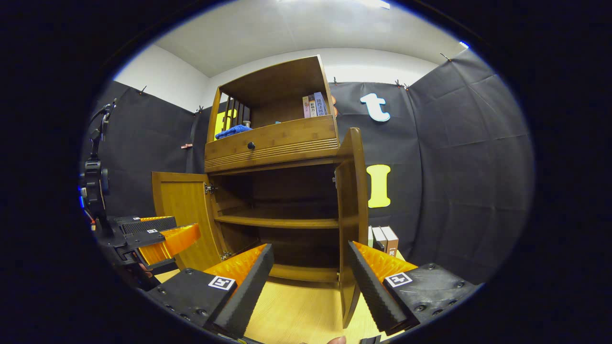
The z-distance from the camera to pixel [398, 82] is 927 mm.
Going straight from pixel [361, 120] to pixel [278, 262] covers 1106 mm.
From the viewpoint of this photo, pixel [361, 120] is 954 mm away.
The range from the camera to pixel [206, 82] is 1522 mm.
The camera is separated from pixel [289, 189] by 891 mm.
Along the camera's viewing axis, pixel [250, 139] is 510 mm out.
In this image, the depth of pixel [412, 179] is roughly 898 mm.
